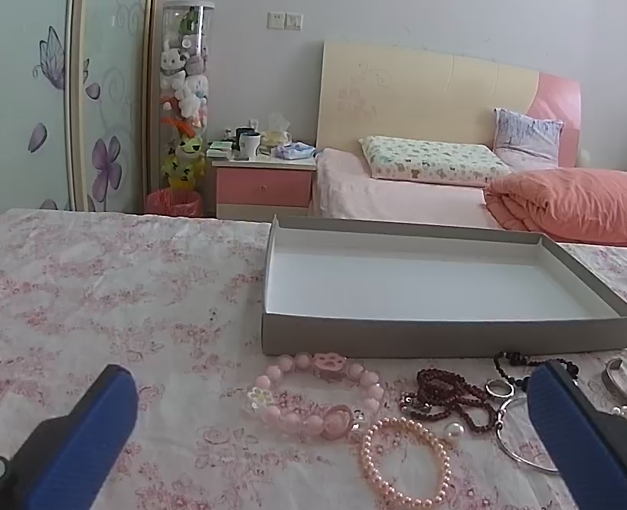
Q: what is distance between the surface at column 160, row 223 and the surface at column 473, row 172
[a] 0.89 meters
[b] 3.11 meters
[c] 0.48 meters
[d] 1.66 meters
A: d
Q: is the surface at column 165, row 394 further away than 0.21 meters from cam
[a] No
[b] Yes
A: b
Q: Depth of the surface at column 18, row 239 from the viewer?
[a] 0.87 meters
[b] 0.47 meters
[c] 1.58 meters
[d] 2.89 meters
A: b
